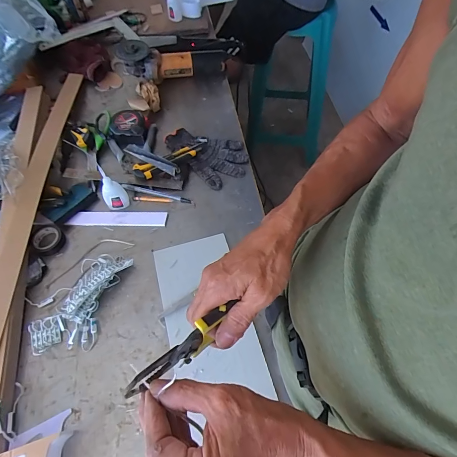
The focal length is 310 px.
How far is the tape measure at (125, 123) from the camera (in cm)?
73.8
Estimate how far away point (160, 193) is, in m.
0.648
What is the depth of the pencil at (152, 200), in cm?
65.3
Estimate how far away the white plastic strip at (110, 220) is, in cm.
62.8
